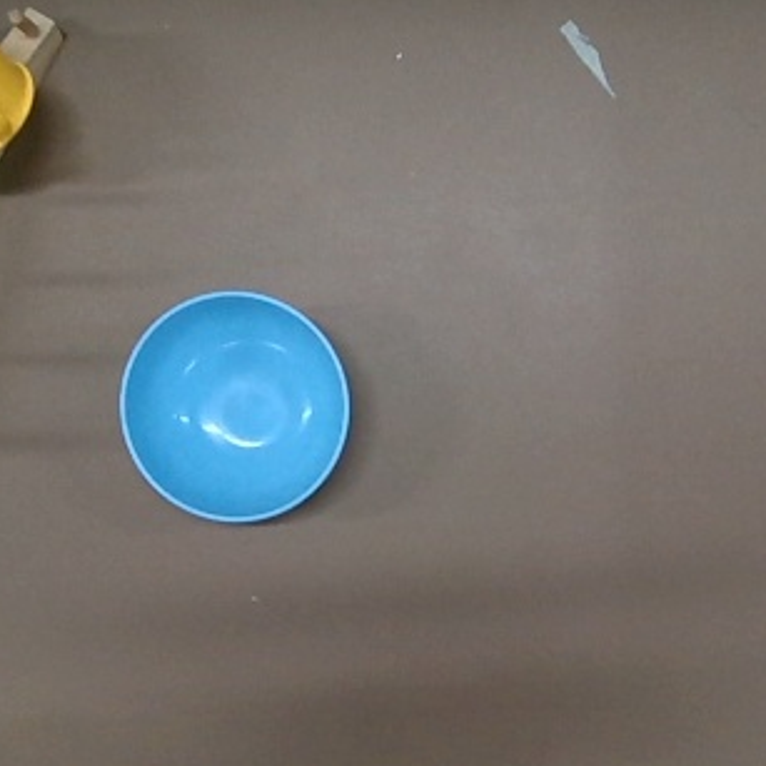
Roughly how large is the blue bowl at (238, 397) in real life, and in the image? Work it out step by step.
True span ≈ 13.8 cm
Edges: (234, 293), (234, 522)
Apparent span = 522 - 293 = 229 px
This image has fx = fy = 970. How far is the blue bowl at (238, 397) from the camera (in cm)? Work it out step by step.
Depth = focal length * true span / apparent span = 970 * 13.8 / 229 = 58.5 cm
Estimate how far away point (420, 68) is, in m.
0.592
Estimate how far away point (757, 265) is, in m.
0.596
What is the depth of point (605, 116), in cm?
59.2
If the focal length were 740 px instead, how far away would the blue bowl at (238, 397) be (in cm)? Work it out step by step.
Depth = focal length * true span / apparent span = 740 * 13.8 / 229 = 44.6 cm
